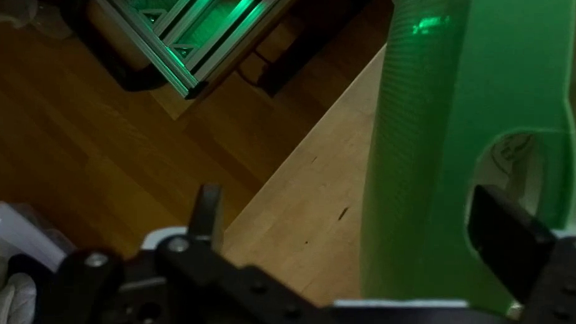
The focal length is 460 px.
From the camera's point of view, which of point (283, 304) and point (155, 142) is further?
point (155, 142)

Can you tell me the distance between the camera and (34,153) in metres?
1.83

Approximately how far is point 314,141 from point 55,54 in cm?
150.8

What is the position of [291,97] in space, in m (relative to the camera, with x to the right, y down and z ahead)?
(0.011, -0.215, 1.520)

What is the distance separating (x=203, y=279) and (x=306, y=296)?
23.02 inches

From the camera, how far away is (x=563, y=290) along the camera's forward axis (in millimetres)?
96

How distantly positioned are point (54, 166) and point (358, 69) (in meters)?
1.27

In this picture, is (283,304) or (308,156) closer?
(283,304)

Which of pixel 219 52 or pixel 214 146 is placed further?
pixel 214 146

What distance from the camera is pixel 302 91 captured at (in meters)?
1.50

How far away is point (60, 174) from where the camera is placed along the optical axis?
1.82 metres

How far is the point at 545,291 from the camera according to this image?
0.313ft

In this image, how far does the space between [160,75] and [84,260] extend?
0.68m

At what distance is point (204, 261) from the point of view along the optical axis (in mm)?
107

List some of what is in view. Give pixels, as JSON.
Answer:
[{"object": "lid", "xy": [510, 80]}]

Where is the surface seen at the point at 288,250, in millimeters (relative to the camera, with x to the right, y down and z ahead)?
(-1, 124, 649)

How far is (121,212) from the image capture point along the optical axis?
178.3cm

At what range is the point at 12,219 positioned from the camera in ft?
5.71
